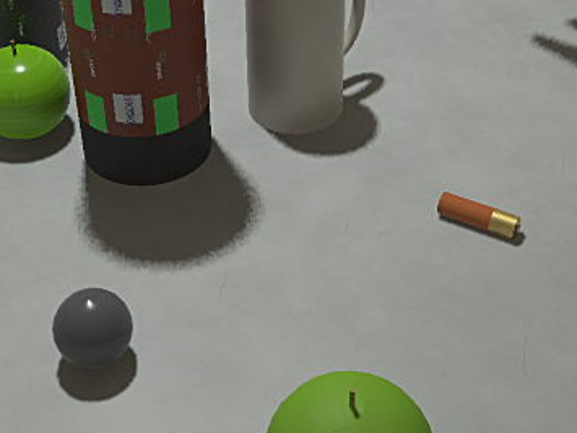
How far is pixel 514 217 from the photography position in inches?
26.08

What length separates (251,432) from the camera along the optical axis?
0.558 metres

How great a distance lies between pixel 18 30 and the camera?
76.7cm

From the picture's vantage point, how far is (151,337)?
607mm

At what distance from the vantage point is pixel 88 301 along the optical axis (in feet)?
1.864

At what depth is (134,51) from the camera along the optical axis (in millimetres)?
642

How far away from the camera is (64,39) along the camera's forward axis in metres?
0.809

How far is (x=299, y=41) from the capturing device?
0.704 m
